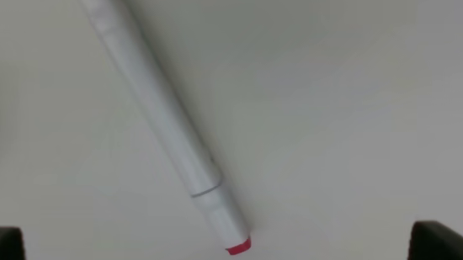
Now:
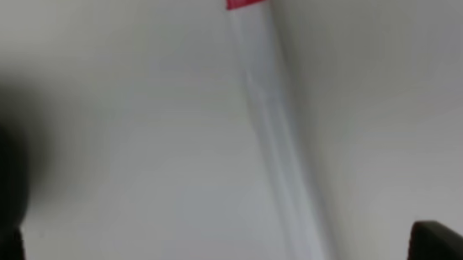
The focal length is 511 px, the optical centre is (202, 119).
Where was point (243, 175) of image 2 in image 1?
[117, 104]
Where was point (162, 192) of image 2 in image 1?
[52, 137]
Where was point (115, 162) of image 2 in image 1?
[5, 119]
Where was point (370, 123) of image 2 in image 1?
[205, 33]
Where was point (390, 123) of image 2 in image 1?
[220, 29]
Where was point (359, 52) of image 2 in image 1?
out of view
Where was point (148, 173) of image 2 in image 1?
[36, 122]
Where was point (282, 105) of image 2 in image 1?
[126, 33]
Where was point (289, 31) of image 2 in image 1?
out of view
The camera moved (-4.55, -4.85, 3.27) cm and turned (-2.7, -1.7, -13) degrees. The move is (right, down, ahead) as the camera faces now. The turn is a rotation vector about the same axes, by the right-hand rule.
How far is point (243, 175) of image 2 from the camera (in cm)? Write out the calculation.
Match in image 1: (117, 104)
Lens distortion: small
With the camera's turn undone = (117, 104) rotated by (2.7, 1.7, 13) degrees = (140, 63)
Shift in y = 63 - 175 = -112 px
Pixels from centre = 63 - 119 = -56 px
Depth = (focal length × move down - pixels from centre × move ahead) / shift = (511 × (-4.85) - (-56) × 3.27) / (-112) = (-2478.35 - (-183.12)) / (-112) = -2295.23 / (-112) = 20.5 cm
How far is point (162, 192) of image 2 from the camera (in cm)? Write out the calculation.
Match in image 1: (52, 137)
Lens distortion: small
With the camera's turn undone = (52, 137) rotated by (2.7, 1.7, 13) degrees = (71, 81)
Shift in y = 81 - 192 = -111 px
Pixels from centre = 81 - 119 = -38 px
Depth = (focal length × move down - pixels from centre × move ahead) / shift = (511 × (-4.85) - (-38) × 3.27) / (-111) = (-2478.35 - (-124.26)) / (-111) = -2354.09 / (-111) = 21.2 cm
